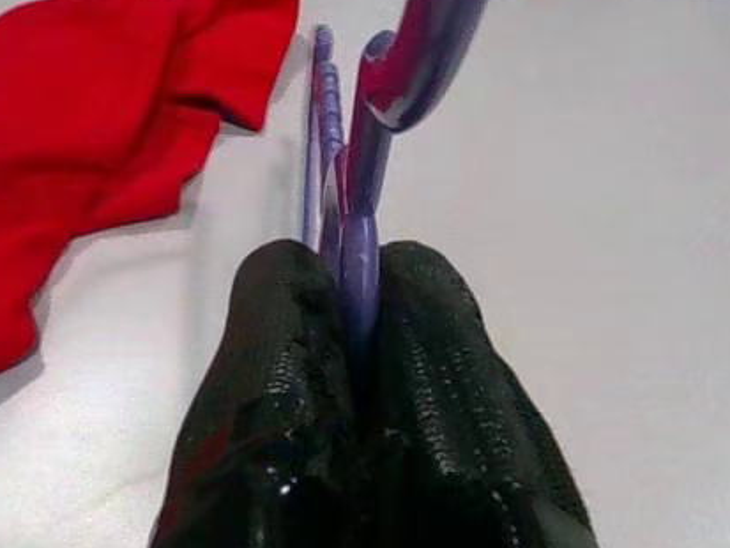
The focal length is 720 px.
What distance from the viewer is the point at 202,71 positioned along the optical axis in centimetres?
33.8

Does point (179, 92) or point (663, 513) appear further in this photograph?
point (179, 92)

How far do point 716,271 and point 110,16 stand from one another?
0.926 ft

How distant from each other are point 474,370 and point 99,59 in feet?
0.939

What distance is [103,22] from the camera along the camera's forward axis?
0.322 meters

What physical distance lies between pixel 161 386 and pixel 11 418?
0.044 m

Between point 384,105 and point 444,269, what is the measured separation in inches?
1.07

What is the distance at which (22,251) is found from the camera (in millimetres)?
233

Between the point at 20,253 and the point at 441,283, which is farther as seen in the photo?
the point at 20,253

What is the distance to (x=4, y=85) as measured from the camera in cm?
27.1

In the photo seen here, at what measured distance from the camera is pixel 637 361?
0.813ft

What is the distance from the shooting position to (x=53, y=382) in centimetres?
21.6

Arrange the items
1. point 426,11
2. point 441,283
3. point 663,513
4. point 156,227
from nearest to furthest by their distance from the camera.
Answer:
point 426,11 → point 441,283 → point 663,513 → point 156,227

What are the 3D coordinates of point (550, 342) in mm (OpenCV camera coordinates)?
(61, 22, 250)

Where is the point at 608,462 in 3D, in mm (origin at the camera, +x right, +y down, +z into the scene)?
(69, 53, 217)

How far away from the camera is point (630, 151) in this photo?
1.142 feet

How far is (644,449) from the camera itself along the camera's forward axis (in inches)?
8.73

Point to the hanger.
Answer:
(421, 18)
